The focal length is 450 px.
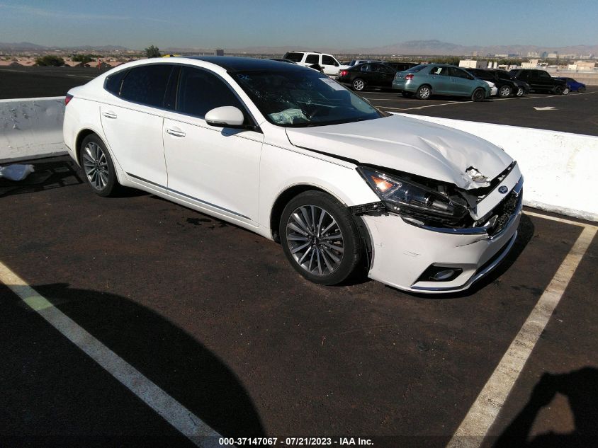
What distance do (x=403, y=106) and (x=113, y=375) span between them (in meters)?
17.0

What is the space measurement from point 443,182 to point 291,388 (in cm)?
169

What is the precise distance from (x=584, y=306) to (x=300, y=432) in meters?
2.54

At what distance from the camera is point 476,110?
17.9 meters

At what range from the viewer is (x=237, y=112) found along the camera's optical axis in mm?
3670

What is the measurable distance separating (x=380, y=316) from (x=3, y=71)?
132 feet

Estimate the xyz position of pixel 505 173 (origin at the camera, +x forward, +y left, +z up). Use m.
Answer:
(3.67, -1.68, 0.41)

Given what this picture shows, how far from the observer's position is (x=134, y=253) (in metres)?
4.13

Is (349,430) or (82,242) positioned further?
(82,242)

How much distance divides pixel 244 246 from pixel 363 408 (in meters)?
2.25

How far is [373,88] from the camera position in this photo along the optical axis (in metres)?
26.3

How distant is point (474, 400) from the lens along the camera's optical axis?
253cm

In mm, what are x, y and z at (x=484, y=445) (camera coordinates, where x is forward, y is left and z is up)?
(2234, -914, -1094)

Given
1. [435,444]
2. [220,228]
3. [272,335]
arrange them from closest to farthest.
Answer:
[435,444], [272,335], [220,228]

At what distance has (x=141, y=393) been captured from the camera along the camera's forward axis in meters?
2.47

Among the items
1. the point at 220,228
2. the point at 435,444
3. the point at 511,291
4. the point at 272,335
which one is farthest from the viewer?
the point at 220,228

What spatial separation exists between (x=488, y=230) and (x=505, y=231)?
296 millimetres

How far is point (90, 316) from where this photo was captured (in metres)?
3.15

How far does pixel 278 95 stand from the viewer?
4.03m

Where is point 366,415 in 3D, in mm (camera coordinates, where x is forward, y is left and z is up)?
(2400, -358, -1013)

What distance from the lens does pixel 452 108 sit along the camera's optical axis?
1796 centimetres

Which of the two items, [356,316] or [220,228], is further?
[220,228]

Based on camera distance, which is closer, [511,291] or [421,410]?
[421,410]
